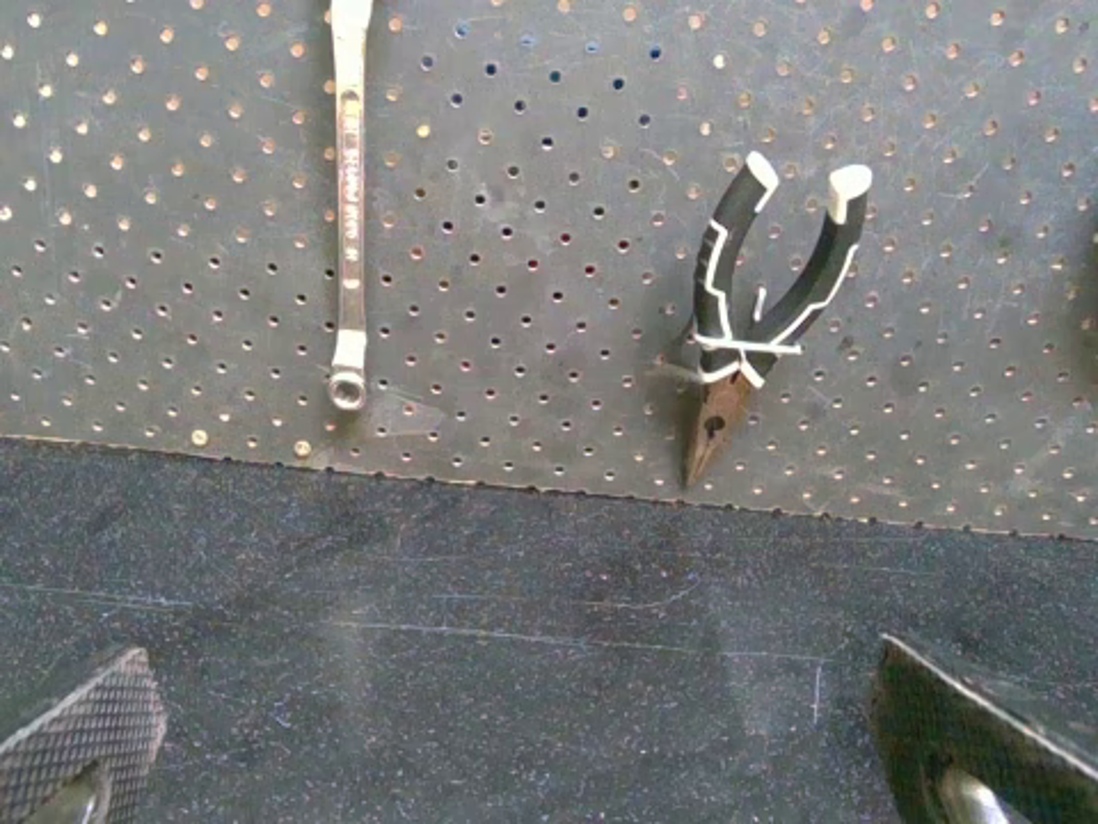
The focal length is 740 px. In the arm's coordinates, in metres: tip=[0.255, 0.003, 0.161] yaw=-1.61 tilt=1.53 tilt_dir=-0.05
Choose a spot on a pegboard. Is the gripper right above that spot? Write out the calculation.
Pegboard: pixel (56, 230)
Where the gripper would land: below the picture
Error right in the picture ≈ -0.207 m
Error up in the picture ≈ 0.244 m
Picture right, in the arm's axes = (cos(yaw), sin(yaw)) = (cos(-1.61), sin(-1.61)) = (-0.039, -0.999)
Picture up, in the arm's axes = (-sin(yaw), cos(yaw)) = (0.999, -0.039)
Move = error right × picture right + error up × picture up = -0.207 × (-0.039, -0.999) + 0.244 × (0.999, -0.039) = (0.252, 0.197) m
Target = tip + move = (0.255, 0.003) + (0.252, 0.197) = (0.507, 0.200) m
Length of the move = √(0.252² + 0.197²) = 0.320 m
Lined up (within 0.02 m)? 0.320 ≥ 0.02, so no
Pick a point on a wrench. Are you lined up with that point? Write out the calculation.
Wrench: pixel (346, 207)
Where the gripper would land: below the picture
Error right in the picture ≈ -0.076 m
Error up in the picture ≈ 0.239 m
Picture right, in the arm's axes = (cos(yaw), sin(yaw)) = (cos(-1.61), sin(-1.61)) = (-0.039, -0.999)
Picture up, in the arm's axes = (-sin(yaw), cos(yaw)) = (0.999, -0.039)
Move = error right × picture right + error up × picture up = -0.076 × (-0.039, -0.999) + 0.239 × (0.999, -0.039) = (0.242, 0.067) m
Target = tip + move = (0.255, 0.003) + (0.242, 0.067) = (0.497, 0.070) m
Length of the move = √(0.242² + 0.067²) = 0.251 m
Lined up (within 0.02 m)? 0.251 ≥ 0.02, so no
